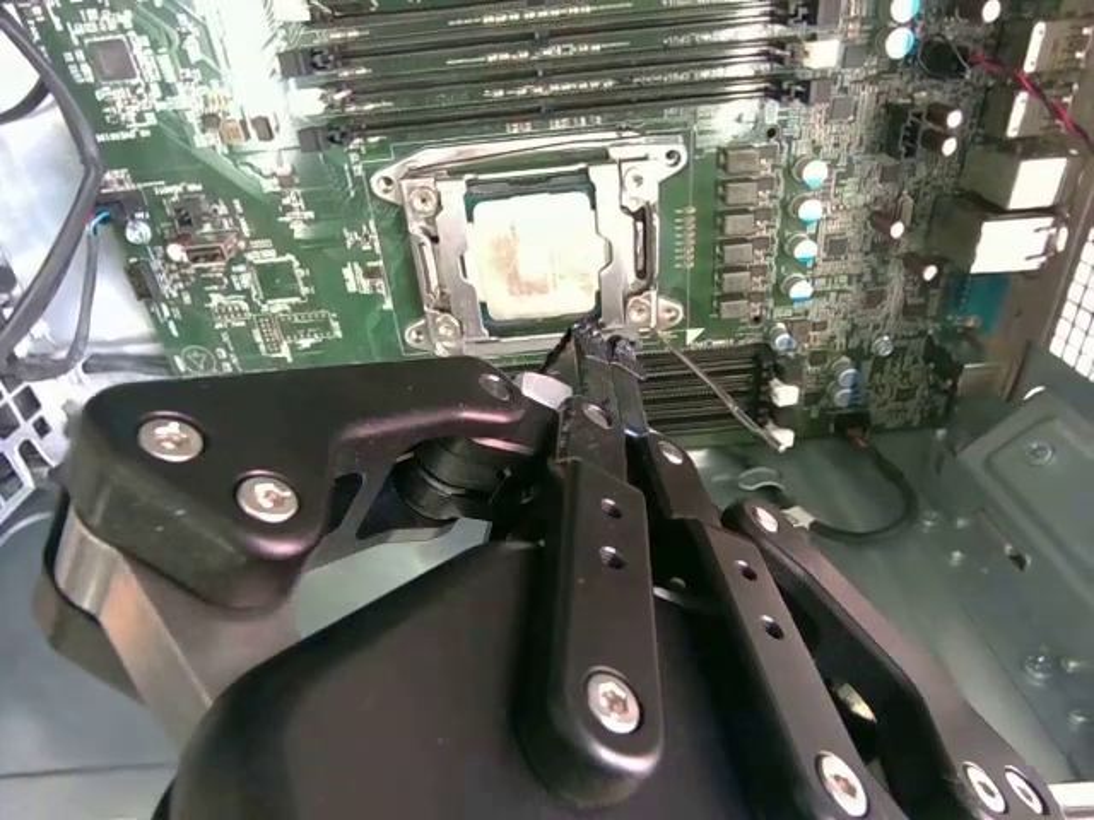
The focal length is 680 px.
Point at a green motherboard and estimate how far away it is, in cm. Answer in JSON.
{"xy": [351, 180], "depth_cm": 22.1}
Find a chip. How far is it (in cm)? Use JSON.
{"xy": [108, 55], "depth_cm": 20.0}
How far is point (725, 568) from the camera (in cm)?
9.1
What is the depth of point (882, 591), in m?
0.217
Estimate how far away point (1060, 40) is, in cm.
18.9
